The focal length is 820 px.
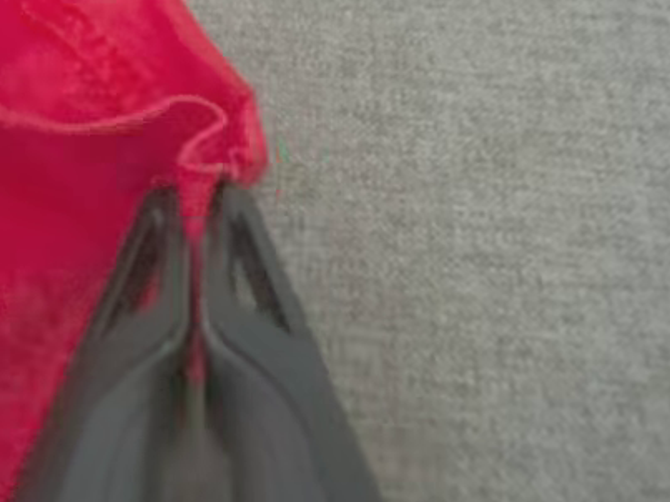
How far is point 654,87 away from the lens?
130mm

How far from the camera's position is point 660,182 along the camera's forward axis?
0.121 metres

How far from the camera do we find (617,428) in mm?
102

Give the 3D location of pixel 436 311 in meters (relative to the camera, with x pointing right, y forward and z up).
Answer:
(0.012, 0.107, -0.007)

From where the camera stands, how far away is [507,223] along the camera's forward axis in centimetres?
11.5

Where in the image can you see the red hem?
[190,130]

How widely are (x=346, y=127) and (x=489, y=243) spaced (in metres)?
0.027

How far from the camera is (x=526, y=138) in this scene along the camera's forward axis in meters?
0.123

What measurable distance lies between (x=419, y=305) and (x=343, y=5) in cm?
5.5

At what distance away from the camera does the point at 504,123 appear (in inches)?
4.87

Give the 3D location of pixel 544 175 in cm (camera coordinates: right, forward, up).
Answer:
(2.9, 11.9, 1.1)

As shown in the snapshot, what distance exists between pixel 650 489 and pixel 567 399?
0.042ft

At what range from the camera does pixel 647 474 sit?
100 mm

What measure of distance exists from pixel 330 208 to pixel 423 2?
0.146 feet

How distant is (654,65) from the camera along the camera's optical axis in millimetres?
132
